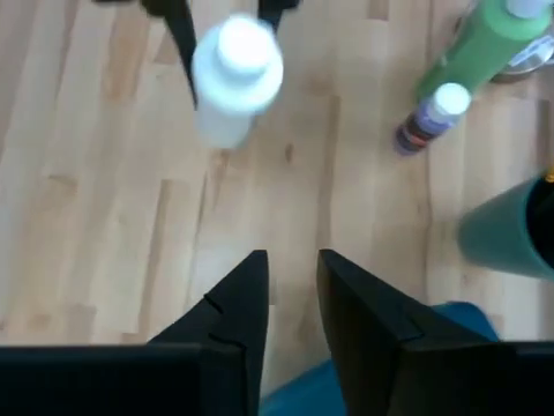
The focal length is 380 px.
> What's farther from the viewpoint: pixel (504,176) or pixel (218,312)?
Farther: pixel (504,176)
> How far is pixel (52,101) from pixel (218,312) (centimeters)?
Just about 42.8 centimeters.
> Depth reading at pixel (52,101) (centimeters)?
Pixel (52,101) sits about 40.1 centimeters away.
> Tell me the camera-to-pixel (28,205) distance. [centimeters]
Roughly 38.1 centimeters from the viewpoint.
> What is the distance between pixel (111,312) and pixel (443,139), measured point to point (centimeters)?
It comes to 38.0 centimeters.
